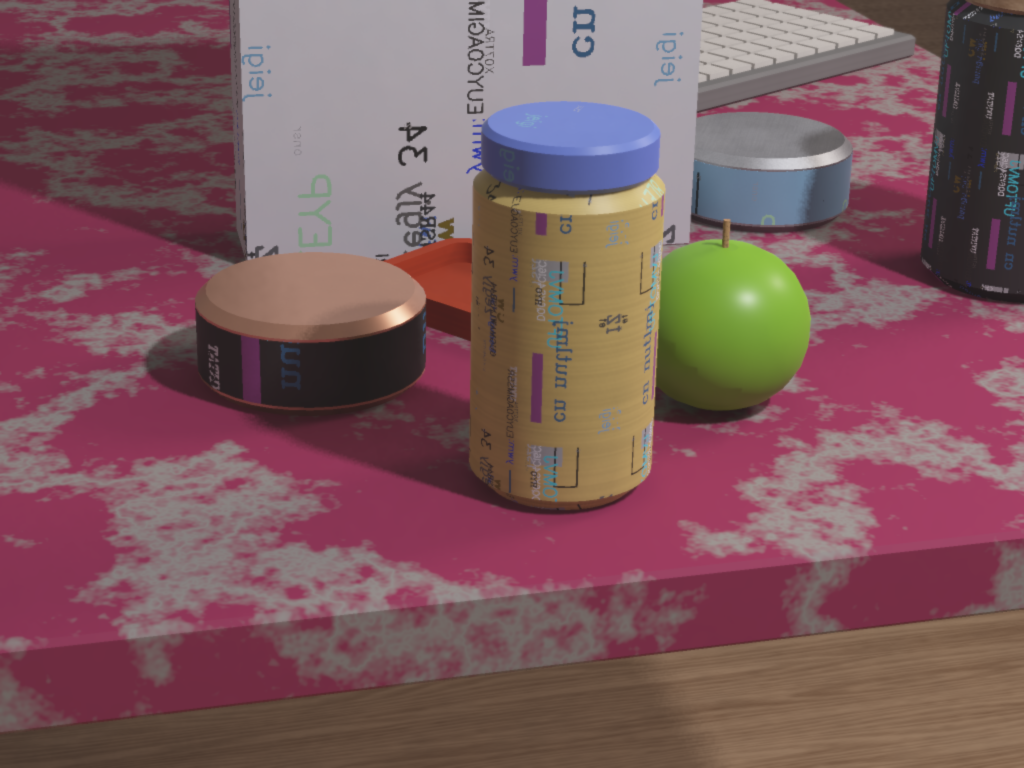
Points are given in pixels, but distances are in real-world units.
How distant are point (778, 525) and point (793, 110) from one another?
1.660 feet

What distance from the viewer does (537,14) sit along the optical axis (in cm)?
85.6

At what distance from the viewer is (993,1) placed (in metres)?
0.81

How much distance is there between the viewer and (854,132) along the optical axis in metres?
1.08

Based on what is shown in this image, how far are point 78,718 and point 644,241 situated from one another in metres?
0.22

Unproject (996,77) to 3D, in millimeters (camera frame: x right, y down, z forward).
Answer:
(194, -123, 817)

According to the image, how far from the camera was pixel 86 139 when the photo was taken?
3.427ft

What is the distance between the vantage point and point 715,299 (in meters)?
0.71

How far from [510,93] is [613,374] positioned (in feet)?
0.83

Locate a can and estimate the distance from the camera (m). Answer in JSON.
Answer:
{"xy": [311, 333], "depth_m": 0.718}

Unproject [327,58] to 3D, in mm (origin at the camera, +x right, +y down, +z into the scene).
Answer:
(-76, -134, 844)

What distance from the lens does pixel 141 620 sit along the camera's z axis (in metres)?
0.60

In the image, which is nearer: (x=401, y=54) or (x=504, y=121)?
(x=504, y=121)

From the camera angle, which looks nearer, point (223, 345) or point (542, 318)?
point (542, 318)

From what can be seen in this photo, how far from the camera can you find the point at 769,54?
3.831 ft

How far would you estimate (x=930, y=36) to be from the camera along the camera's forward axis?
3905 millimetres

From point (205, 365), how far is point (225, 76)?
45.7 cm
